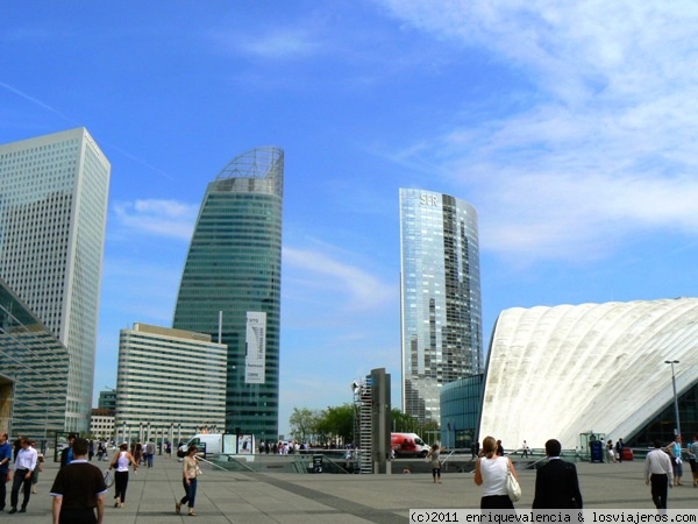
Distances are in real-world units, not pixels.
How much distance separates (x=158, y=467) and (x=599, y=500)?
31.2 metres

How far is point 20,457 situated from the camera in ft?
51.9

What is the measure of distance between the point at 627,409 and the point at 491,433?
10.3 metres

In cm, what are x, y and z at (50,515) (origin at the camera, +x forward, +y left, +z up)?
(1526, 605, -513)

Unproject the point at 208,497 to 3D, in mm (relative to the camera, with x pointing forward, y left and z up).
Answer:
(20672, 3853, -6475)

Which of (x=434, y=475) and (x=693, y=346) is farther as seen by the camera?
(x=693, y=346)

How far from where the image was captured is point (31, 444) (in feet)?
53.9

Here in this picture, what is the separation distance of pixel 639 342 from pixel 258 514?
5063 centimetres

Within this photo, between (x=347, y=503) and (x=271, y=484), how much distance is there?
8960 mm

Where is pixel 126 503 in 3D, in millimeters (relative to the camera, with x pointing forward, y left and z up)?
(18672, 5531, -5993)

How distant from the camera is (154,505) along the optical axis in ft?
59.8

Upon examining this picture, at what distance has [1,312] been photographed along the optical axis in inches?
1940

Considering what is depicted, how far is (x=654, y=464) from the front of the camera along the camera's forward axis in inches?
543

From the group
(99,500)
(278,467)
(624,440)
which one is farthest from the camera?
(624,440)

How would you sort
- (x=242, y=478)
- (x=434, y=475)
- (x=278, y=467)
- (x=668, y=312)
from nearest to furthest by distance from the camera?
(x=434, y=475) < (x=242, y=478) < (x=278, y=467) < (x=668, y=312)

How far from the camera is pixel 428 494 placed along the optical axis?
20828 millimetres

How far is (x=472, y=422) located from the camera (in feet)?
255

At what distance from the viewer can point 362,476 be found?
106ft

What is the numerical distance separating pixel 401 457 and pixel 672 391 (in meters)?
20.3

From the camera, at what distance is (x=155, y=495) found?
21.5 meters

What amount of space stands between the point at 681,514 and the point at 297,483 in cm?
1549

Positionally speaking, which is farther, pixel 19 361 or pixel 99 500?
pixel 19 361

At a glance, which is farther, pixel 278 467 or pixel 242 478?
pixel 278 467
